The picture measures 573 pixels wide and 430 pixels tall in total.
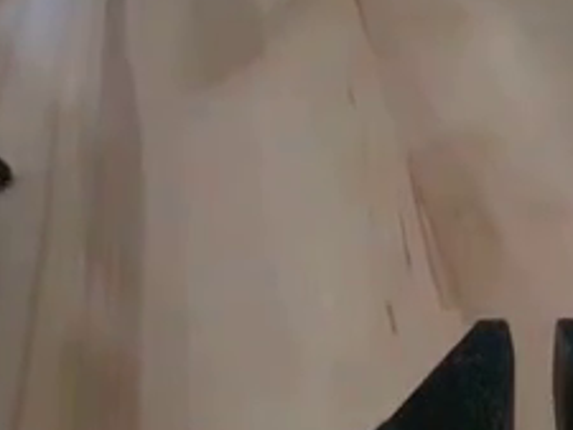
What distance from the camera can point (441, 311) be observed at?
0.24m

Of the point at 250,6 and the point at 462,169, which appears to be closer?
the point at 462,169

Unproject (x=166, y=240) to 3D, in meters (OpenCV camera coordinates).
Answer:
(-0.043, 0.010, 0.326)

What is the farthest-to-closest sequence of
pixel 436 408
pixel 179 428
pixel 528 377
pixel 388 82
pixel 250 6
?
pixel 250 6 → pixel 388 82 → pixel 179 428 → pixel 528 377 → pixel 436 408

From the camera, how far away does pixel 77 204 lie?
1.225 ft

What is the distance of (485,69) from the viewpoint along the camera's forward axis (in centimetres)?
29.9

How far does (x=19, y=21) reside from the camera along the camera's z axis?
1.805ft

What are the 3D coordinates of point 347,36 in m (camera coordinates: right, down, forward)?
(0.027, -0.076, 0.357)

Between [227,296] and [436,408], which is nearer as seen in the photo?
[436,408]

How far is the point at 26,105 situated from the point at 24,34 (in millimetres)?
86

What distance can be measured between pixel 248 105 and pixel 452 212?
5.00 inches

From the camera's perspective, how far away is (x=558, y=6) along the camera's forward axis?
0.30 m

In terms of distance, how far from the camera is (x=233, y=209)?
31.8 centimetres

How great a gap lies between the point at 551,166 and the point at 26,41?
36.4cm

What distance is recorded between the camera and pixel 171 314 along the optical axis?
0.30m

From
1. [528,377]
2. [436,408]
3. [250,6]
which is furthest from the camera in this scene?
[250,6]

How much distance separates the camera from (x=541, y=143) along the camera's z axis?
0.860 feet

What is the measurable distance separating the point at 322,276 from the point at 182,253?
0.215 feet

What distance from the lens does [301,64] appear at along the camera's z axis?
1.185 ft

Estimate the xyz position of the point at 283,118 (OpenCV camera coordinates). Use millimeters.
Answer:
(1, -39, 341)

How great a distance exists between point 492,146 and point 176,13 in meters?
0.23

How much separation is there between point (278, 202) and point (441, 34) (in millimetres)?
95

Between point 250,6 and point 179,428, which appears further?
point 250,6
